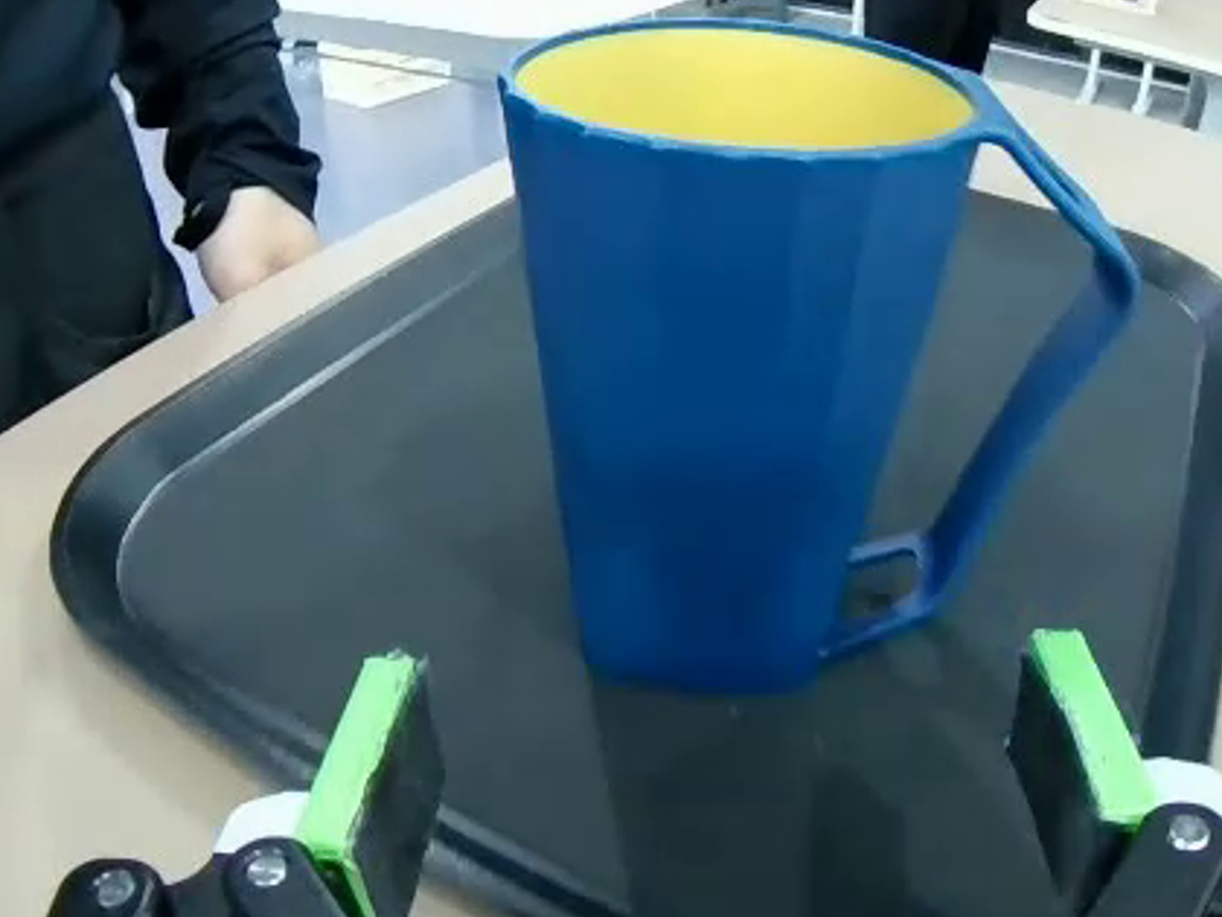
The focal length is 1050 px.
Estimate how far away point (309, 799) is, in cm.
10.4
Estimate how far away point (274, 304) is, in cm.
34.3
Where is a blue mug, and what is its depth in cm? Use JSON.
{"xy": [740, 187], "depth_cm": 13.8}
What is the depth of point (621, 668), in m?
0.21
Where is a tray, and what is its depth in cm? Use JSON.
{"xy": [819, 848], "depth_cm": 17.8}
